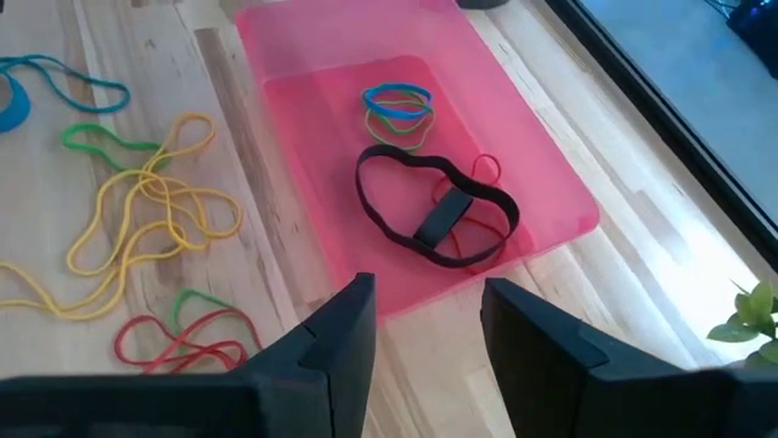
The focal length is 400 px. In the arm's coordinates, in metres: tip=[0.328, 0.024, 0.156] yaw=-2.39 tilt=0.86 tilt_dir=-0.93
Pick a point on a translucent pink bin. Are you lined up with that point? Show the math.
Translucent pink bin: pixel (331, 48)
Going straight down, the gripper lands at: (378, 369)
Offset right in the image ≈ -0.053 m
Offset up in the image ≈ 0.267 m
Image right, in the arm's axes = (cos(yaw), sin(yaw)) = (cos(-2.39), sin(-2.39)) = (-0.731, -0.683)
Image up, in the arm's axes = (-sin(yaw), cos(yaw)) = (0.683, -0.731)
Move = offset right × image right + offset up × image up = -0.053 × (-0.731, -0.683) + 0.267 × (0.683, -0.731) = (0.221, -0.159) m
Target = tip + move = (0.328, 0.024) + (0.221, -0.159) = (0.549, -0.135) m
Distance to move = √(0.221² + (-0.159)²) = 0.272 m
Lined up (within 0.02 m)? 0.272 ≥ 0.02, so no
